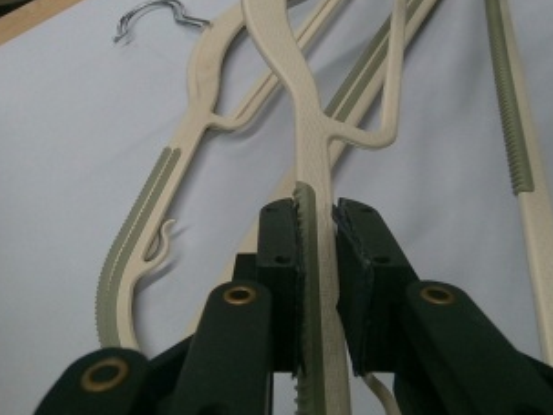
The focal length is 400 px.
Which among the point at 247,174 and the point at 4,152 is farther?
the point at 4,152

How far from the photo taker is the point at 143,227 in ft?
0.677

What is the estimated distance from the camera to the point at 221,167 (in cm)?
22.0

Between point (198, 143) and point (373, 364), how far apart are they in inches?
7.05

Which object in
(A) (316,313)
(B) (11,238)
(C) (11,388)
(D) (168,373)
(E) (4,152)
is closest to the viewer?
(D) (168,373)

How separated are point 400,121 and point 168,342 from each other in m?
0.161

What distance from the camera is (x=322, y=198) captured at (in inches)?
3.88

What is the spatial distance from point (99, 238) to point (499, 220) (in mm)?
197

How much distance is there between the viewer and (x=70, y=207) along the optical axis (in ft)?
0.739

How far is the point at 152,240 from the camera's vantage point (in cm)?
20.3

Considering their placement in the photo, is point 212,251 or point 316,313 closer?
point 316,313

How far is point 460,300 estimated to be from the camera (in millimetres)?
70

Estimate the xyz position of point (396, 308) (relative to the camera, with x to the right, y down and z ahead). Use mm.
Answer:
(23, 19, 76)

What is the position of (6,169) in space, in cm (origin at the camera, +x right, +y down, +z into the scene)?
(-17.3, -2.5, 25.1)

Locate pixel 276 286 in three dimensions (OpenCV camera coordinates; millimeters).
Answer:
(0, 15, 78)

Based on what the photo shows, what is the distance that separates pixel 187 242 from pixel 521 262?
15.2 centimetres

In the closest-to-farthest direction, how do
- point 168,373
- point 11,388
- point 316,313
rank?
point 168,373 < point 316,313 < point 11,388

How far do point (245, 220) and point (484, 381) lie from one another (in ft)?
0.508

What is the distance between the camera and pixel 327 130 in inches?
4.26

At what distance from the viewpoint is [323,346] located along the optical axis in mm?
83

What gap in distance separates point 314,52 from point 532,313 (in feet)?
0.618

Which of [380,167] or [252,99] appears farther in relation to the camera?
[252,99]

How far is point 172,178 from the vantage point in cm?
22.0
